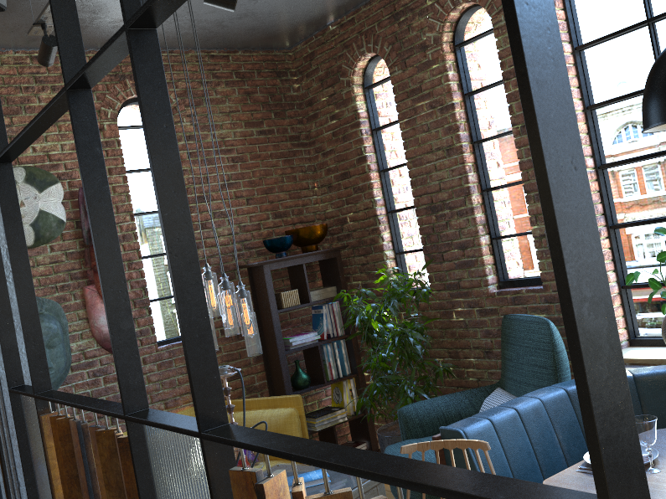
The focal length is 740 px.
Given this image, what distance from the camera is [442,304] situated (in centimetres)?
501

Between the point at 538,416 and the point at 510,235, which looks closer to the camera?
the point at 538,416

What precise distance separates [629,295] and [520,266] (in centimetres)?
66

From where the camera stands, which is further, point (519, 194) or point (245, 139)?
point (245, 139)

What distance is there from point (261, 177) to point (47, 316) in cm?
194

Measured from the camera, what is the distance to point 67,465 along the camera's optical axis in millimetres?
1867

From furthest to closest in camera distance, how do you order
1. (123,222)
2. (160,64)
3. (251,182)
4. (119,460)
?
(251,182)
(123,222)
(119,460)
(160,64)

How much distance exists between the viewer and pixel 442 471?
775 mm

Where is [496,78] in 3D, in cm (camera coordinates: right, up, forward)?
(99, 105, 455)

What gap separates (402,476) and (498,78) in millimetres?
4076

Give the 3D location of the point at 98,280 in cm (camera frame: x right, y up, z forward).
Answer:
(-153, -20, 475)

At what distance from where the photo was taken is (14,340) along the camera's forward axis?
2317 mm

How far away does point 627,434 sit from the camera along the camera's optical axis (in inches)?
23.6

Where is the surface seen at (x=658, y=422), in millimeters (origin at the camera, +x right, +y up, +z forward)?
(1503, -797, 3497)

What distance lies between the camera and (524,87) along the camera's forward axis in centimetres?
58

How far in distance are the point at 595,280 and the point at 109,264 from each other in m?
1.08

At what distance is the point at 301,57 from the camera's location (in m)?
5.87

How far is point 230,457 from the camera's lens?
1.19m

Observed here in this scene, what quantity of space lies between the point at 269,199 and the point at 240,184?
0.88 ft

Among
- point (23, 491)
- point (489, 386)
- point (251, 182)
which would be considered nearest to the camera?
point (23, 491)

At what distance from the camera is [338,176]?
5702mm

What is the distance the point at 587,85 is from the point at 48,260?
3440mm

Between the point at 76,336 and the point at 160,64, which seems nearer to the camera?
the point at 160,64
